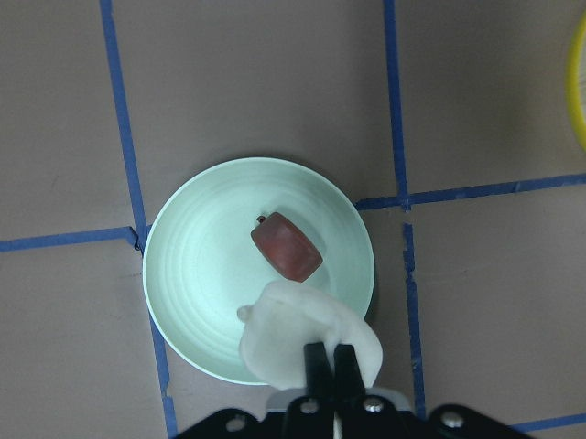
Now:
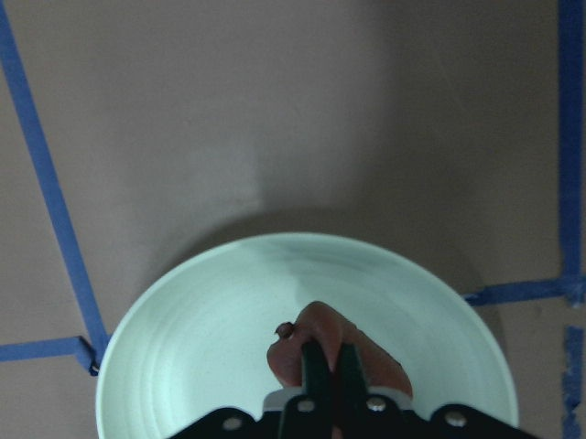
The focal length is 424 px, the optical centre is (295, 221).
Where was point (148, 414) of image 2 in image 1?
[170, 272]
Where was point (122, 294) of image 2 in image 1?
[159, 200]
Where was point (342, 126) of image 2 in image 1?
[287, 110]
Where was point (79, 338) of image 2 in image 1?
[129, 228]
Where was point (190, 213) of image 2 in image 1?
[204, 153]
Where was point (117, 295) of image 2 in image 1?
[157, 201]
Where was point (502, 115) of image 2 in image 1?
[365, 109]
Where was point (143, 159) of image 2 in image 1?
[180, 122]
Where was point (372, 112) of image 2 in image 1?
[302, 104]
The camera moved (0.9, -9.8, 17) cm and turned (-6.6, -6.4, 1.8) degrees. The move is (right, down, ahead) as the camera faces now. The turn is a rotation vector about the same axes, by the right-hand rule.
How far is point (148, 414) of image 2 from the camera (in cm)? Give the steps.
Match in image 1: (170, 272)
Lens distortion: small
Corrected for the turn = (170, 272) rotated by (6.6, 6.4, -1.8) degrees = (222, 225)
Shift in y = 225 - 414 = -189 px
Pixels from centre = 225 - 221 = 4 px
Depth = (focal length × move down - pixels from centre × move ahead) / shift = (424 × (-9.8) - 4 × 17) / (-189) = (-4155.2 - 68) / (-189) = -4223.2 / (-189) = 22.3 cm
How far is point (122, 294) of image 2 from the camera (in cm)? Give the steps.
Match in image 1: (159, 200)
Lens distortion: small
Corrected for the turn = (159, 200) rotated by (6.6, 6.4, -1.8) degrees = (207, 155)
Shift in y = 155 - 294 = -139 px
Pixels from centre = 155 - 221 = -66 px
Depth = (focal length × move down - pixels from centre × move ahead) / shift = (424 × (-9.8) - (-66) × 17) / (-139) = (-4155.2 - (-1122)) / (-139) = -3033.2 / (-139) = 21.8 cm
